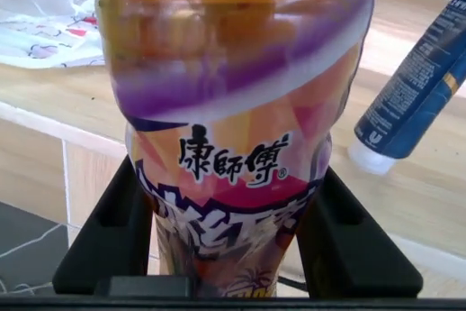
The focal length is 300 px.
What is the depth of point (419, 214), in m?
0.294
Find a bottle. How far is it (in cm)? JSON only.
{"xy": [226, 122], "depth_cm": 6.4}
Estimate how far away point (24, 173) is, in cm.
112.4
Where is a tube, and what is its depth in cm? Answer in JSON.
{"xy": [425, 77], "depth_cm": 25.7}
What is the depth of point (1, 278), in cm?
103.2
